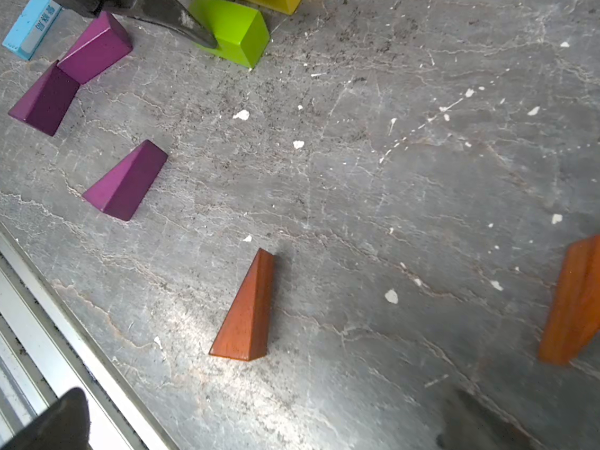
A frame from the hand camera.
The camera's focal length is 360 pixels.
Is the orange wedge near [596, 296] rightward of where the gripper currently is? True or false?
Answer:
True
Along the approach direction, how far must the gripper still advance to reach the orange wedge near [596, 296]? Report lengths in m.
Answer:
~0.062 m
